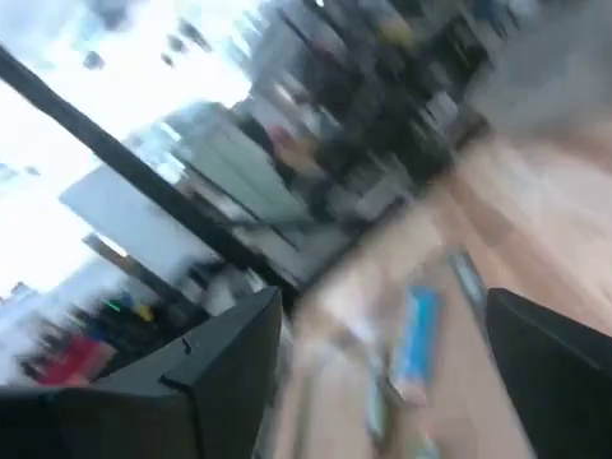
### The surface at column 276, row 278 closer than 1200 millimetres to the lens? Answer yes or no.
yes

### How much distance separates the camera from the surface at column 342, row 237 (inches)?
33.6

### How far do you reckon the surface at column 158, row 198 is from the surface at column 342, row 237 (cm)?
35.7

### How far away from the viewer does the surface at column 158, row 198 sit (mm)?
775

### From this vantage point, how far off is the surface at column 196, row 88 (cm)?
95.3

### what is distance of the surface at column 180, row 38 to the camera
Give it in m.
0.937

